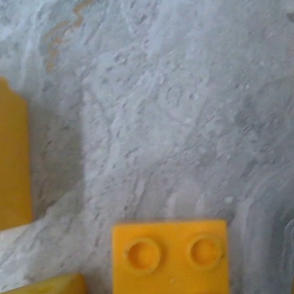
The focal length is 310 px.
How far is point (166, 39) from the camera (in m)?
0.11
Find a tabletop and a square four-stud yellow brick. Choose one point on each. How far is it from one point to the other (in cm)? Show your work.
Tabletop: at (193, 99), depth ≈ 10.7 cm
Square four-stud yellow brick: at (170, 284), depth ≈ 8.2 cm
Offset in the image plane ≈ 5.6 cm
Depth offset = 10.7 − 8.2 = 2.5 cm
Distance = √(offset in the image plane² + depth offset²) = √(5.6² + 2.5²) = 6.1 cm
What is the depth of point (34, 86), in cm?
9.8
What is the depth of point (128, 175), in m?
0.10
